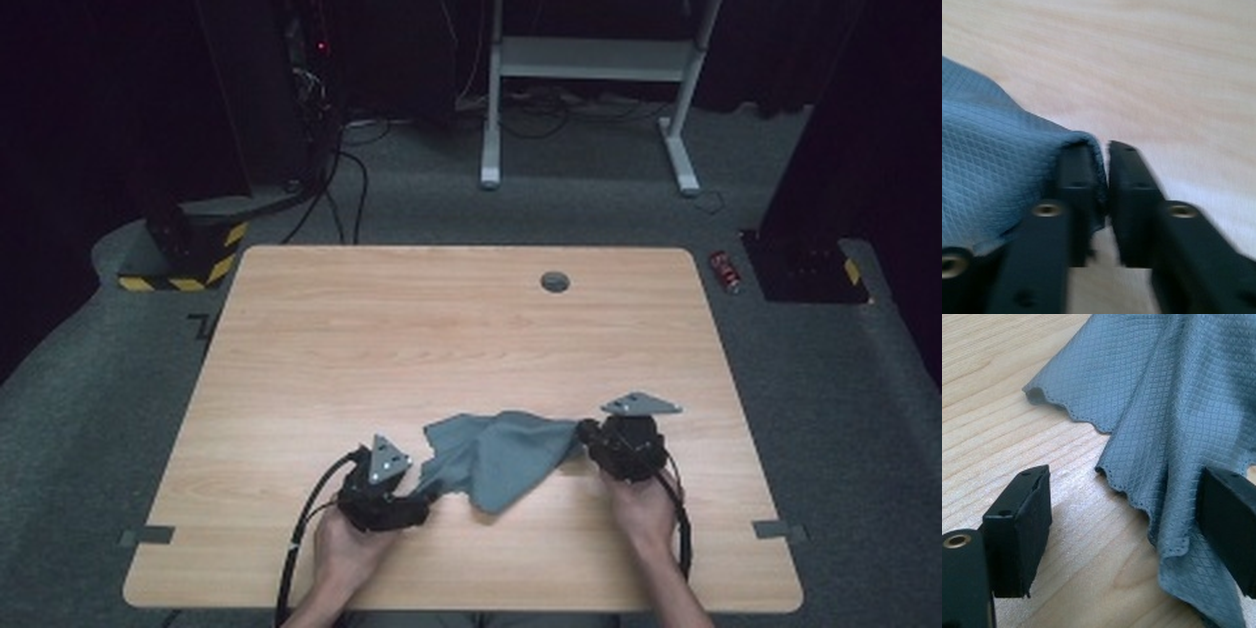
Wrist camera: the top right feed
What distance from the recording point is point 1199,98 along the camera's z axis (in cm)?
16.5

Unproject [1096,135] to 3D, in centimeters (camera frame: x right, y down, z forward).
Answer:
(-0.2, -1.1, 15.2)

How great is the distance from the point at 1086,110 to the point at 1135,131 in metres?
0.029

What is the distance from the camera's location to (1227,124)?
156mm

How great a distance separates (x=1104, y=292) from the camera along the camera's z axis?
0.115 meters

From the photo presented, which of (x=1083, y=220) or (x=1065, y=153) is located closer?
(x=1083, y=220)

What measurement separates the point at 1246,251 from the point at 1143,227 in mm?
71

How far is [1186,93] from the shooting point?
6.57 inches

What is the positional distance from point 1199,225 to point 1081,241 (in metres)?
0.029

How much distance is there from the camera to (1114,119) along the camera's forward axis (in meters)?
0.157

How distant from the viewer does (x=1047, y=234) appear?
6.1 cm

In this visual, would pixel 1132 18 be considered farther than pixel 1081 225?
Yes

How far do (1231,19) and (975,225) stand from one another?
20.0 centimetres

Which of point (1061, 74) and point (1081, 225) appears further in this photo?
point (1061, 74)

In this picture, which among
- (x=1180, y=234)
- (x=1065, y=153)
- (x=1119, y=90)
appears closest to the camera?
(x=1180, y=234)

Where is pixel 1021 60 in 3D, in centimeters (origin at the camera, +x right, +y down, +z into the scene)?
(-4.9, -6.1, 17.9)

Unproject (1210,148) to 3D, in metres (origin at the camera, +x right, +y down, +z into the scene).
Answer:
(0.055, -0.004, 0.149)

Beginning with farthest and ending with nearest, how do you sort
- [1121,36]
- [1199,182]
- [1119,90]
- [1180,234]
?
[1121,36] → [1119,90] → [1199,182] → [1180,234]

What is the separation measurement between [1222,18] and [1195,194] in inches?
5.19

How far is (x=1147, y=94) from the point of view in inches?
6.53

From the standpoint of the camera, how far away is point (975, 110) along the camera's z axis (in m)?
0.113

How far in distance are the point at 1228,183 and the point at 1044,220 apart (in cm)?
10.3

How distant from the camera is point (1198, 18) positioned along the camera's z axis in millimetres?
200
